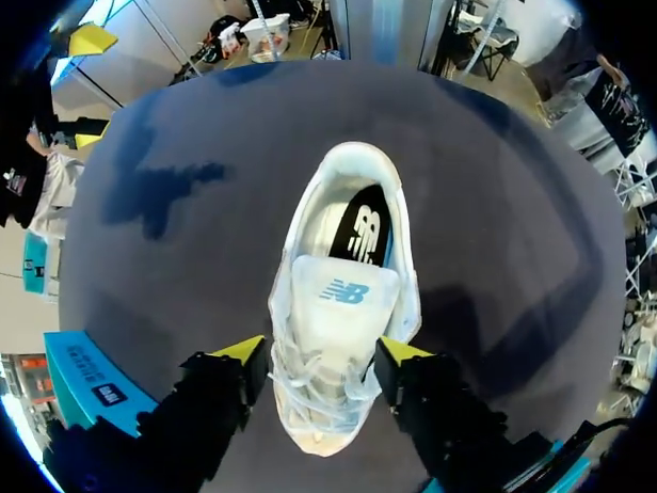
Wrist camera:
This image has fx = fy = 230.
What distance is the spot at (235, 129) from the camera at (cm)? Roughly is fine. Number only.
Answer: 29
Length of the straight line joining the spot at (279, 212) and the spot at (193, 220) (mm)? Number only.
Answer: 128
